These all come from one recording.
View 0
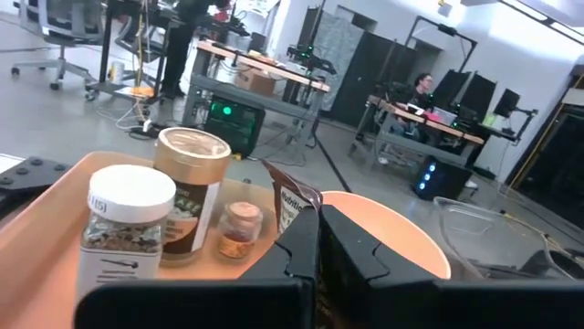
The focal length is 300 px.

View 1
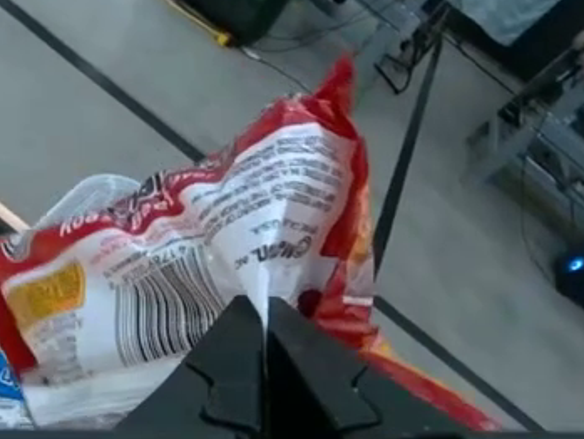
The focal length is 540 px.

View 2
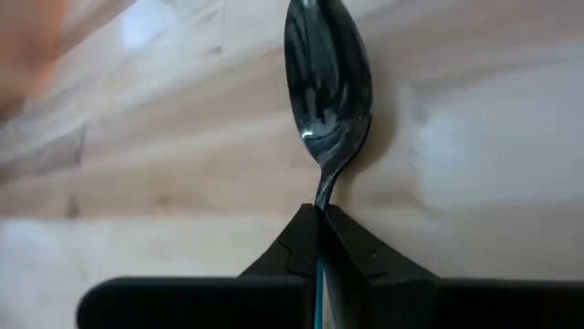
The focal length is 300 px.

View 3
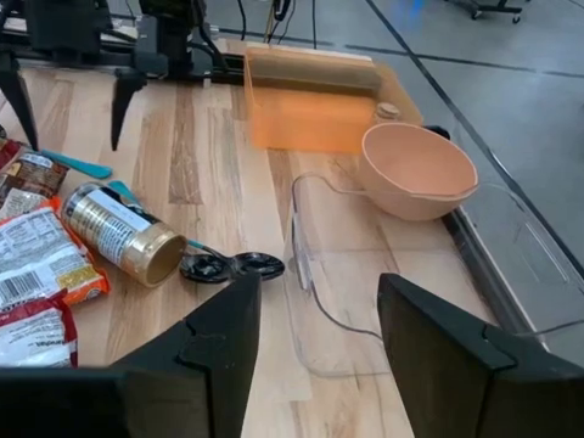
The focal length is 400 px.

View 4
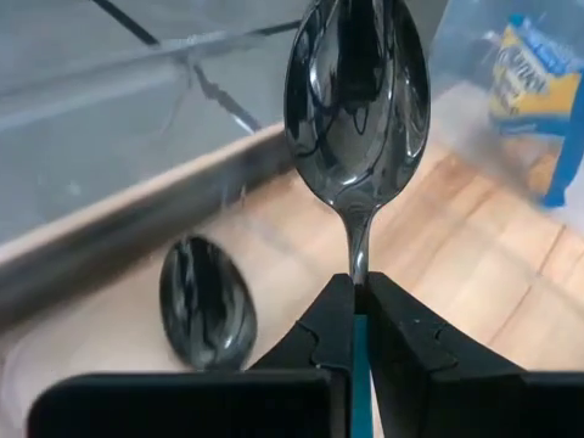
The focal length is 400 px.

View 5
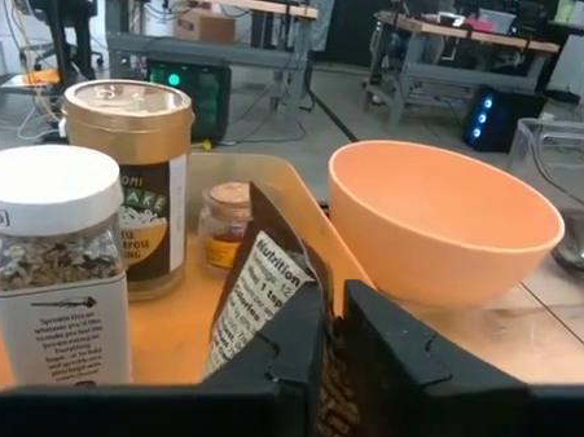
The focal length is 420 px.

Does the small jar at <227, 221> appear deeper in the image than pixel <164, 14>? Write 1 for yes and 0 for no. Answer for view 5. 0
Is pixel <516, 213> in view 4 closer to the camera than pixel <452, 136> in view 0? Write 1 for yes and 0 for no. 1
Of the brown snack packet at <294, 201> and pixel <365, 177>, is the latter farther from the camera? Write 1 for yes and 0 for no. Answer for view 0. 1
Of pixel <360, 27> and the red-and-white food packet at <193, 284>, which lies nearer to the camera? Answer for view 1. red-and-white food packet at <193, 284>
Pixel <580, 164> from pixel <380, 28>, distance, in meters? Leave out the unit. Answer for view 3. 1.91
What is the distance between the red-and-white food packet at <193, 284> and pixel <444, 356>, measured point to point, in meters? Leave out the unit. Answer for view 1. 2.22
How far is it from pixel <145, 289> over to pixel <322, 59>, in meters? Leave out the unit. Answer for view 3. 0.51
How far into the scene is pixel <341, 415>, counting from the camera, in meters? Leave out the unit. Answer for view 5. 0.09
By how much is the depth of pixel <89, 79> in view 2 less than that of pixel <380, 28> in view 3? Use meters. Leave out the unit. 3.17
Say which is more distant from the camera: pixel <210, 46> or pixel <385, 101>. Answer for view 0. pixel <385, 101>
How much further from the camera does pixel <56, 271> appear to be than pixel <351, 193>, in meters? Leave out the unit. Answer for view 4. 0.08
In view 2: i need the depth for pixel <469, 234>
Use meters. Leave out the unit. 0.09
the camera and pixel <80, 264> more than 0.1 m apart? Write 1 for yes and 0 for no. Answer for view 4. 1
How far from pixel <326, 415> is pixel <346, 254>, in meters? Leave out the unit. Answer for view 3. 0.18
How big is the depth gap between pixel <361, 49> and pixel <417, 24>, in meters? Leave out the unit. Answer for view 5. 1.98
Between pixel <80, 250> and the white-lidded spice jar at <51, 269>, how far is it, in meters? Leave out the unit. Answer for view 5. 0.01
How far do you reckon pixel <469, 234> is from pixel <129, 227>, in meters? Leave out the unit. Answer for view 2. 0.18
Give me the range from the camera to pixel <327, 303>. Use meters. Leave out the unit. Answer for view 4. 0.08
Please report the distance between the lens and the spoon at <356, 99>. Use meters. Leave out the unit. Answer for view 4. 0.10
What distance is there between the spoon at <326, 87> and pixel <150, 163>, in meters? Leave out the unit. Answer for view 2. 0.13
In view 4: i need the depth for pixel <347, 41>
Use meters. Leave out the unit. 0.10
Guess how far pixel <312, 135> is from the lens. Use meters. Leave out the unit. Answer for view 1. 0.11
